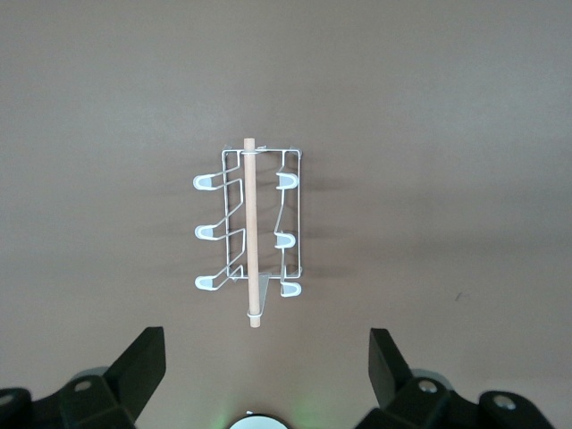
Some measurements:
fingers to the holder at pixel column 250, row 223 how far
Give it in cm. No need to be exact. approx. 28cm
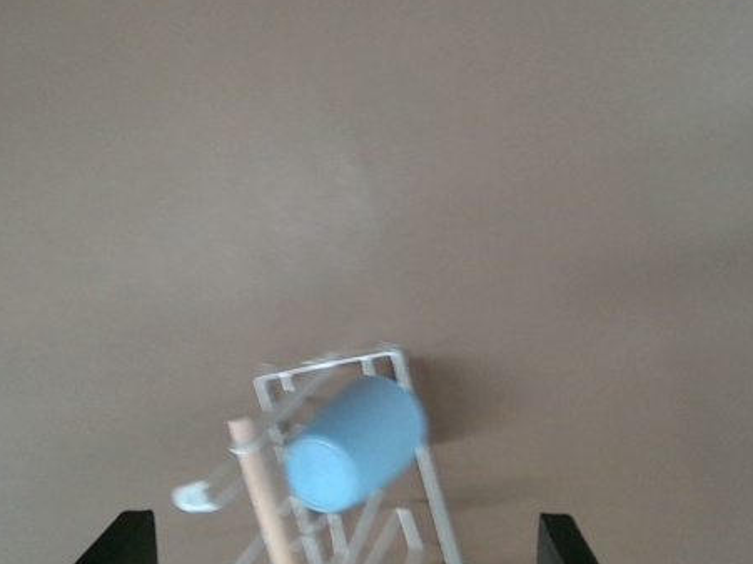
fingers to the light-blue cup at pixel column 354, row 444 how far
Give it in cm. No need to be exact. approx. 25cm
